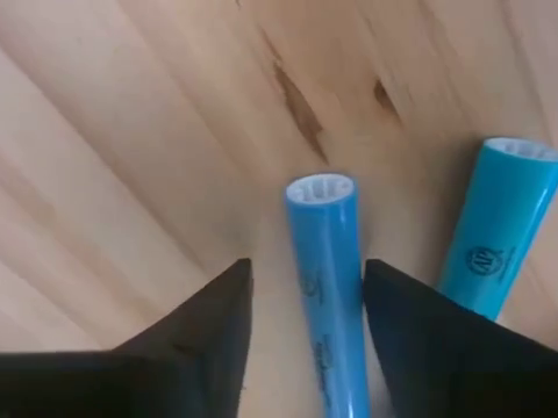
1. Tell me the depth offset from pixel (154, 195) to pixel (299, 380). I need it in cm.
3.4
2. What distance separates pixel (256, 333) from the camera in cm?
12.7
3. So how far away from us is pixel (396, 187) in this picture in cm?
10.2
4. between pixel (303, 283) and pixel (216, 400) which is further from camera
pixel (303, 283)
5. How much distance separates the camera from pixel (349, 156) in cm?
9.8
6. Find the distance between pixel (349, 156) and pixel (299, 380). I need it in cm.
8.7
